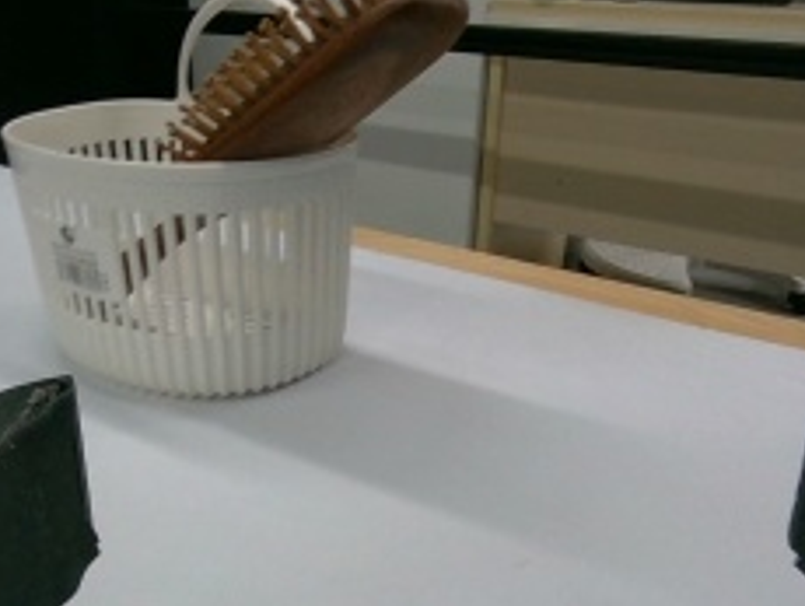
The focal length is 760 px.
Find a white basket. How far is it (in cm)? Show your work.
Location: (187, 250)
Opposite edges: (33, 248), (348, 248)
Apparent size = 348 - 33 = 315 px
Actual size ≈ 13.0 cm
Depth = focal length × actual size / apparent size = 760 × 13.0 / 315 = 31.4 cm
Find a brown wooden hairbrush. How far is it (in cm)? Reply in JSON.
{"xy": [330, 54], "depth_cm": 24.3}
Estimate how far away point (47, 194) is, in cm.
29.4
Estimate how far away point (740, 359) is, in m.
0.37
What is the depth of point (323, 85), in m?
0.25
